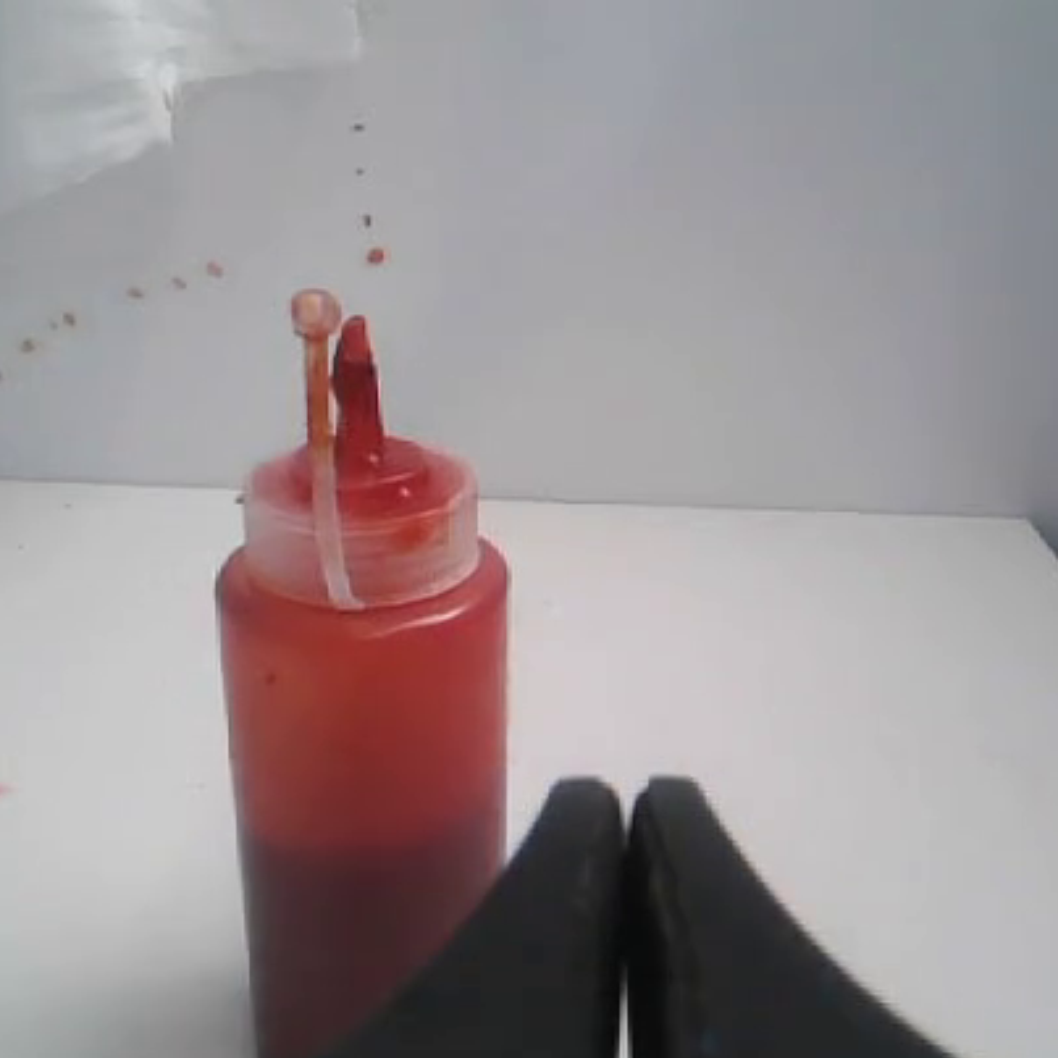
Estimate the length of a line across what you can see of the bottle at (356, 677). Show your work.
Real span ≈ 6.5 cm
Opposite edges: (227, 689), (504, 665)
Span in the image = sqrt((504 - 227)^2 + (689 - 665)^2) = 278 px
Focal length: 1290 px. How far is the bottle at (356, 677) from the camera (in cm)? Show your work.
Depth = focal length * real span / span in the image = 1290 * 6.5 / 278 = 30.2 cm
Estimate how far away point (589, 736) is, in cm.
52.2
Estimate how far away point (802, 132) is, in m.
0.634
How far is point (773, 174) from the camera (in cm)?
64.6
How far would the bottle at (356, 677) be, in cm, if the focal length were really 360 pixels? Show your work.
Depth = focal length * real span / span in the image = 360 * 6.5 / 278 = 8.4 cm
